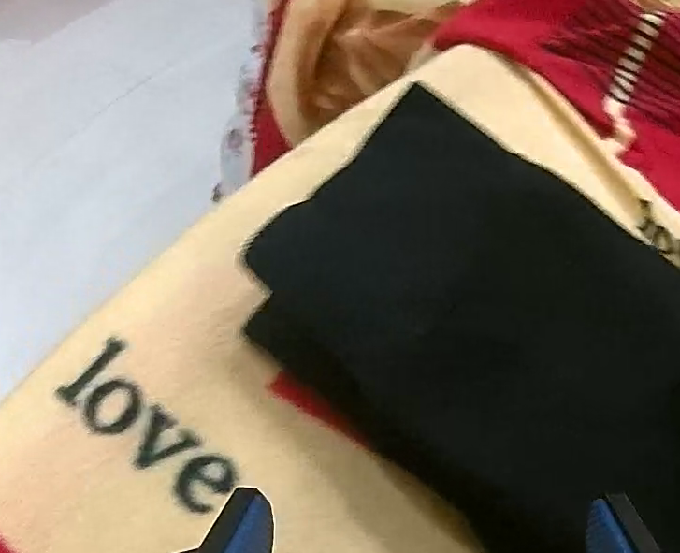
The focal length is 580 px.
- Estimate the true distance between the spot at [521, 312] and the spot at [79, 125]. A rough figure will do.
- 37 inches.
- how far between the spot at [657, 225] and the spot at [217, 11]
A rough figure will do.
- 47 inches.
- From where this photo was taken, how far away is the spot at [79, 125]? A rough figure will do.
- 36 inches.
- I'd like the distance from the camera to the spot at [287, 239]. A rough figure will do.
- 6 inches.
